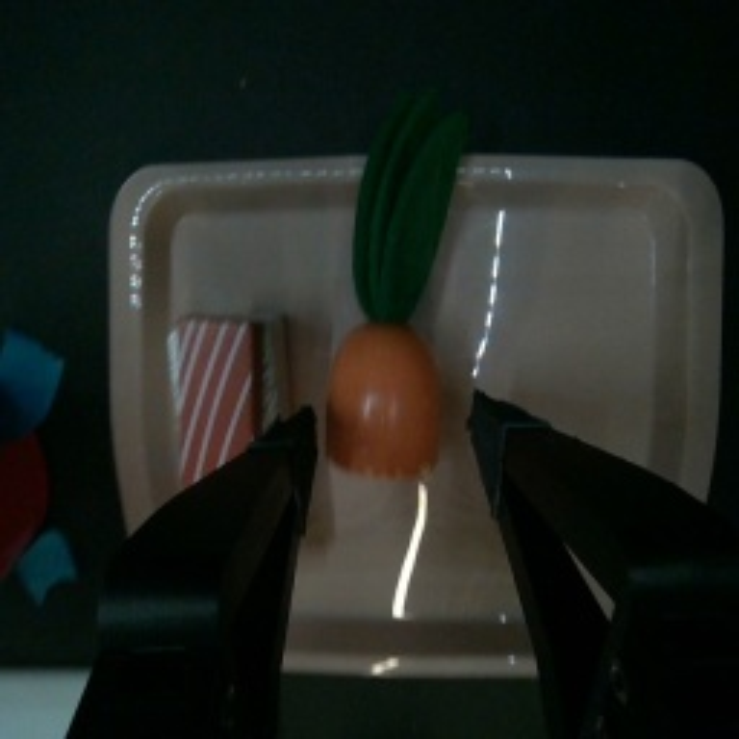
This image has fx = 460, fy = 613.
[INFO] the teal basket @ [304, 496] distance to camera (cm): can't see any teal basket
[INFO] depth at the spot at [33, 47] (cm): 20.0
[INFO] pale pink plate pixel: [610, 290]
